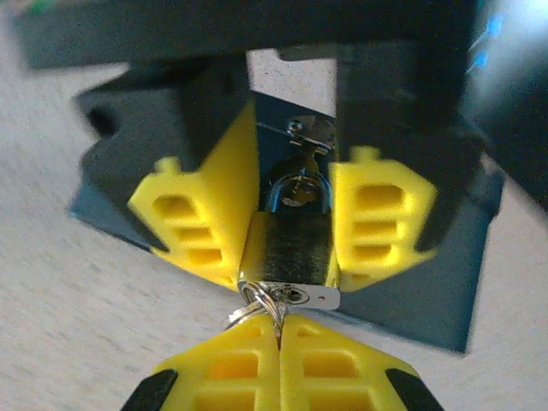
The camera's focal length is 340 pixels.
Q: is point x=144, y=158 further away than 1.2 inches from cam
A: yes
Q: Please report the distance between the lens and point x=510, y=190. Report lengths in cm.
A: roughly 46.3 centimeters
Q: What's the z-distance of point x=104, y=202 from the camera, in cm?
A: roughly 12.5 centimeters
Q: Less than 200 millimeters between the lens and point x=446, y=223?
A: yes
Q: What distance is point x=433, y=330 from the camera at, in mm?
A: roughly 126 millimeters
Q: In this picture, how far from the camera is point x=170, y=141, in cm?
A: roughly 6.1 centimeters
